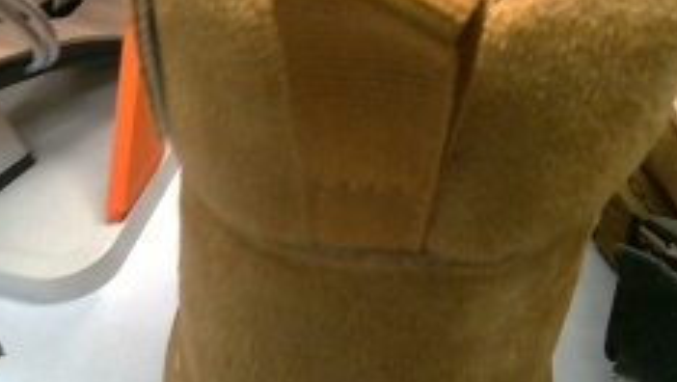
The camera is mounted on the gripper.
Q1. camera to the spot at (x=140, y=250) distance pls
A) 0.221 m
B) 0.408 m
A1. A

Q2. Estimate depth: the spot at (x=609, y=27).
A) 0.035 m
B) 0.057 m
C) 0.146 m
D) 0.091 m
A2. B

Q3. Would you say the spot at (x=458, y=264) is behind the spot at (x=172, y=273), depth-wise, from the camera's view?
A) No
B) Yes
A3. A

Q4. What distance separates the spot at (x=282, y=273) from the camera?
A) 0.035 m
B) 0.016 m
C) 0.076 m
A4. C

Q5. What depth does the camera see the spot at (x=380, y=316) at?
A) 0.049 m
B) 0.077 m
C) 0.119 m
A5. B

